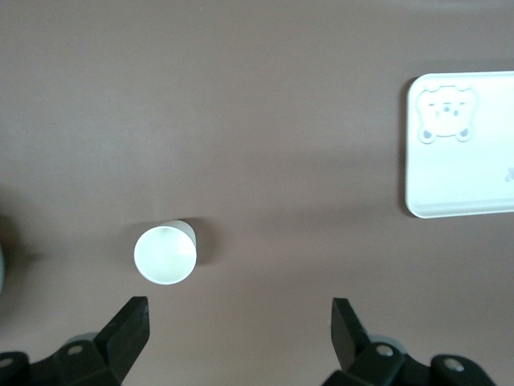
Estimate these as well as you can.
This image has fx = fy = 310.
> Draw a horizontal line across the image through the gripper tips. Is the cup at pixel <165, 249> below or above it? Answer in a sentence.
The cup at pixel <165, 249> appears above the gripper tips in the image.
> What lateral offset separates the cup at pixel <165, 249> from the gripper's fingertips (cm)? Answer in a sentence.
The lateral move that lines the hand up with the cup at pixel <165, 249> is 11.2 centimetres left.
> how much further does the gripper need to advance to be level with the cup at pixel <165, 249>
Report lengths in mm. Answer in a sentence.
The remaining forward travel before the fingers are even with the cup at pixel <165, 249> is 235 millimetres.
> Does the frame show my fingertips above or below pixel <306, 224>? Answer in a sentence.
In the frame, the fingertips are below pixel <306, 224>.
